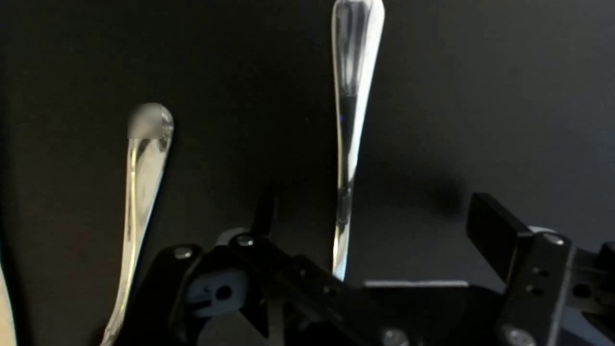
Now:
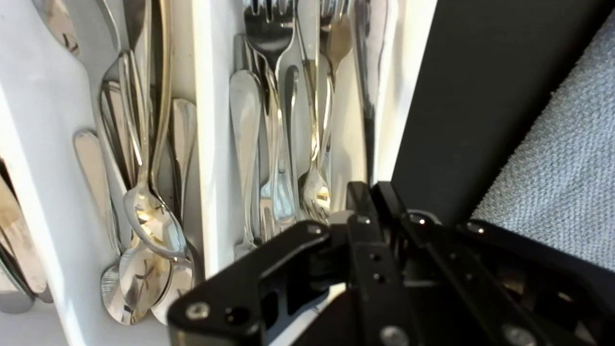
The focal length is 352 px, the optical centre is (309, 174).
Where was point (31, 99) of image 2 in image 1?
out of view
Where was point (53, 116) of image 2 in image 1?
out of view
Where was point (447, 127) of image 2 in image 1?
out of view
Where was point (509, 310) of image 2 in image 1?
on the gripper
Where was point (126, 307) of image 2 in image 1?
out of view
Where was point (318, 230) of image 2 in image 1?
on the gripper
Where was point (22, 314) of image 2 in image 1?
out of view
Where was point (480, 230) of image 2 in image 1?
on the gripper
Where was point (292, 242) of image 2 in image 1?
on the gripper
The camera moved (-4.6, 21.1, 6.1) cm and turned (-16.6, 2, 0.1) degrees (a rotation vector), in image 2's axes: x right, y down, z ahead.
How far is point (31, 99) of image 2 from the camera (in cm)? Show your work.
Same point in image 1: out of view, so can't triangulate
Depth ≈ 17.6 cm
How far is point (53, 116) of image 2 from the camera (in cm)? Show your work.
Same point in image 1: out of view, so can't triangulate
Depth ≈ 19.0 cm
